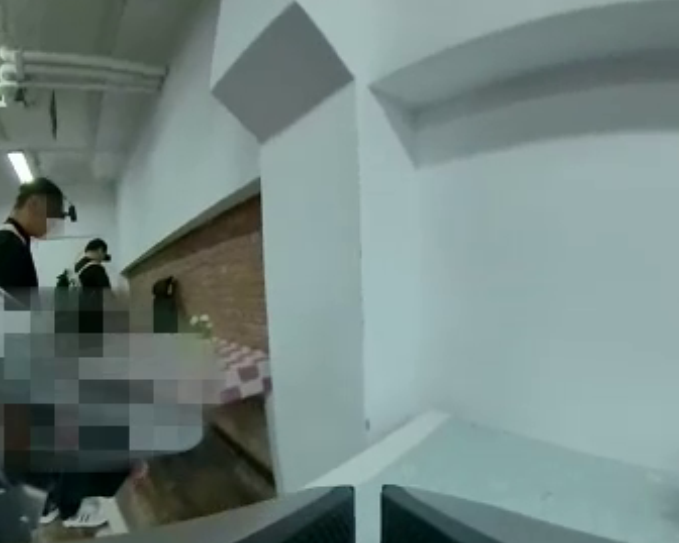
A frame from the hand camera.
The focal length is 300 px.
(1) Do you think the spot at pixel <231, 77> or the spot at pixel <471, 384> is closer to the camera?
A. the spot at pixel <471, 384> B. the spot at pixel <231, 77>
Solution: A.
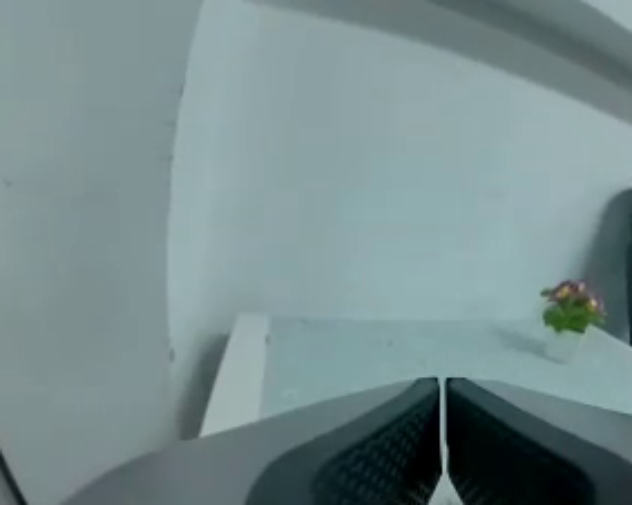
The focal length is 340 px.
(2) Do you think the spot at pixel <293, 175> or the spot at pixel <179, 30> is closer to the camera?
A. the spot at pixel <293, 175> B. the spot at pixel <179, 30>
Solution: B.
